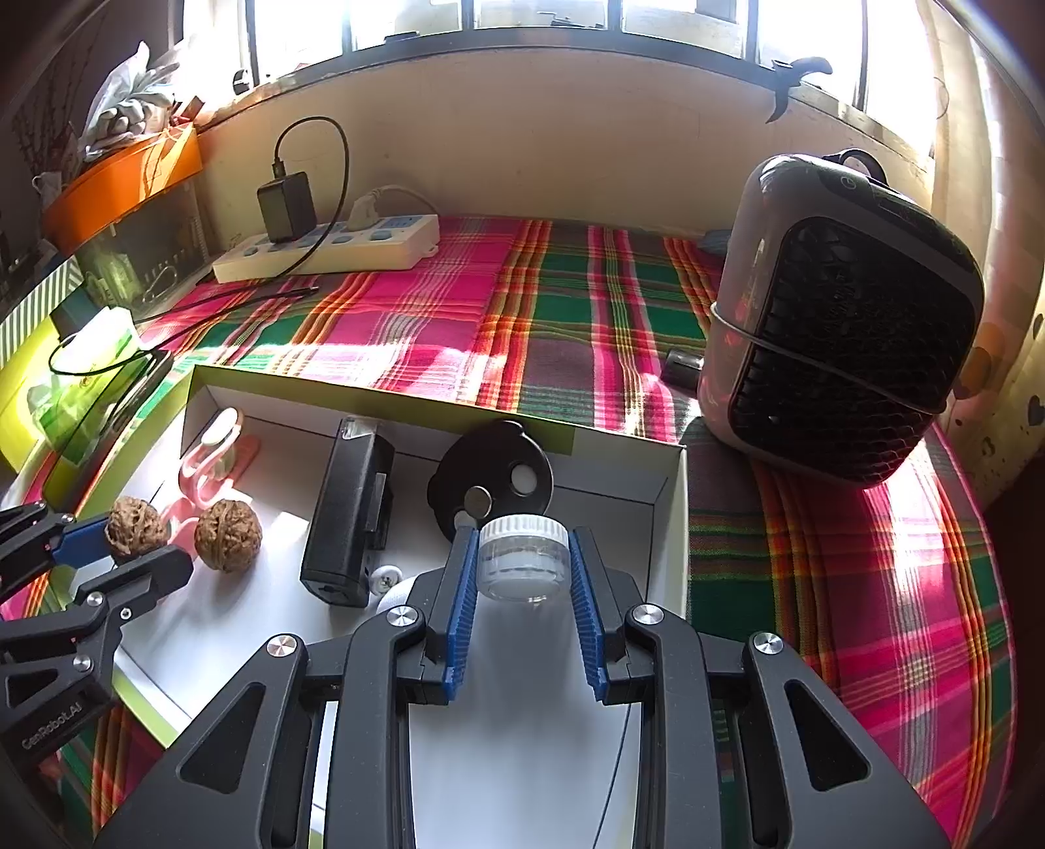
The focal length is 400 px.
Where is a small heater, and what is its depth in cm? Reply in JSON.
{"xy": [847, 311], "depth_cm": 9.7}
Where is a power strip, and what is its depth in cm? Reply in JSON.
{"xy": [397, 243], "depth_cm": 28.2}
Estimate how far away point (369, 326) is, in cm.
23.5
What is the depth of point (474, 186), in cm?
36.1
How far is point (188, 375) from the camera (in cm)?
15.9
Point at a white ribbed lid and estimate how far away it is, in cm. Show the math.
Position in the image: (509, 526)
Endpoints: (481, 529), (567, 531)
Apparent span = √((567 − 481)² + (531 − 529)²) = 86 px
Real span ≈ 2.4 cm
Distance from the camera = focal length × real span / apparent span = 400 × 2.4 / 86 = 11.2 cm
